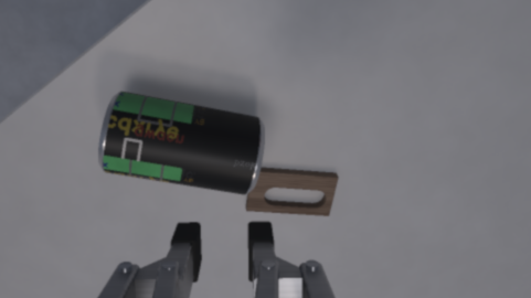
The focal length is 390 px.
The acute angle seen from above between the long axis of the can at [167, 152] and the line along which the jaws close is 14°.
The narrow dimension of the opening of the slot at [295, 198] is 21 millimeters.
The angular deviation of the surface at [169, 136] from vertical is 56°.
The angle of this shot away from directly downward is 29°.
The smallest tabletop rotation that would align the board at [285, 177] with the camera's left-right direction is 8°.
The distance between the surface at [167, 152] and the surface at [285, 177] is 128 millimeters.
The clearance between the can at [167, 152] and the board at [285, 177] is 10 millimeters.
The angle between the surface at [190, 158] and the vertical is 80°.
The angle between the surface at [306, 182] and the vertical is 90°.
